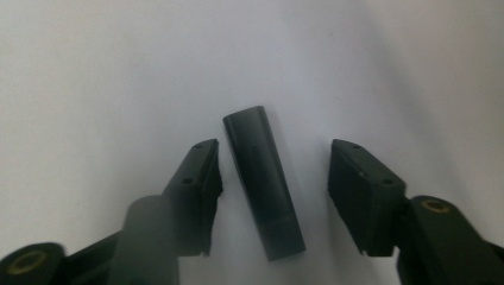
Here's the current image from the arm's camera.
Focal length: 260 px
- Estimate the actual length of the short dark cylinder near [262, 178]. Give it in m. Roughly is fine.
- 0.06 m
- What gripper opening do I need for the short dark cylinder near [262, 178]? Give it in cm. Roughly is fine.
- 2 cm
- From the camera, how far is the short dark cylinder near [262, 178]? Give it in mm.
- 104 mm
